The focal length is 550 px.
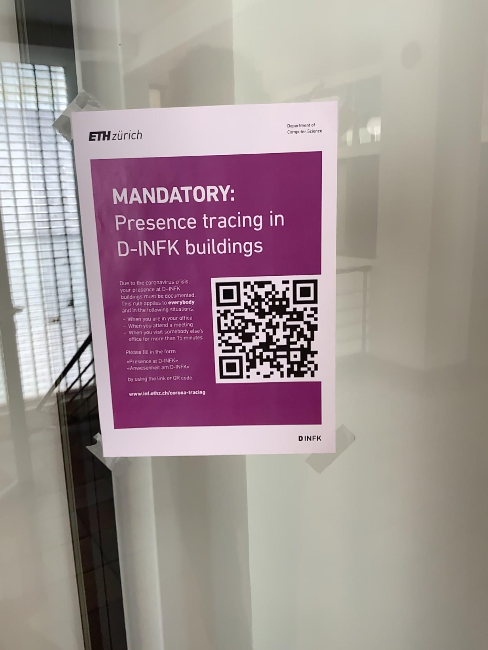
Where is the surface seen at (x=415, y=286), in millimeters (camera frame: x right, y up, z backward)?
(283, 63, -913)

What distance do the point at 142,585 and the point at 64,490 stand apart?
23 centimetres

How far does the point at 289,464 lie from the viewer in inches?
44.6

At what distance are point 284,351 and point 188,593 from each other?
816mm

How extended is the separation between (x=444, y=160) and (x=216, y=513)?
0.80 metres

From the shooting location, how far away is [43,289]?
1036mm

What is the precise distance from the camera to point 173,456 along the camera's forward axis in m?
0.98

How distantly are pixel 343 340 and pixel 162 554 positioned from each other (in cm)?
51

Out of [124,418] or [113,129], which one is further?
[124,418]

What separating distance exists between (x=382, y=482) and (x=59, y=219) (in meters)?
0.73

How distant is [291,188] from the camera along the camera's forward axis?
17.7 inches

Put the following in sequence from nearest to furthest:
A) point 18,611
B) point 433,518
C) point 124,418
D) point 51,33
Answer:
point 124,418 → point 51,33 → point 433,518 → point 18,611

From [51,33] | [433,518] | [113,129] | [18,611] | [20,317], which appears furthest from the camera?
[18,611]

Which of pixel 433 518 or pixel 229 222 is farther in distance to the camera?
pixel 433 518

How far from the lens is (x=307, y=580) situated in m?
1.16

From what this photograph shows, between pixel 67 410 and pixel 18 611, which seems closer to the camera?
pixel 67 410

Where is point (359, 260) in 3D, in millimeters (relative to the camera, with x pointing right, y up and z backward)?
(201, 112, -968)

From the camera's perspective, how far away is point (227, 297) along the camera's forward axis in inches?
18.5

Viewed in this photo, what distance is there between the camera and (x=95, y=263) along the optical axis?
470mm

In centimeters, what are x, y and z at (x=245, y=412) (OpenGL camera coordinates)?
(0, -8, -50)

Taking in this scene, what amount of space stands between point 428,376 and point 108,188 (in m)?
0.67

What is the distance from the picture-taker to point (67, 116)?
20.1 inches

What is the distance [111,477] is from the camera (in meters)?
1.02
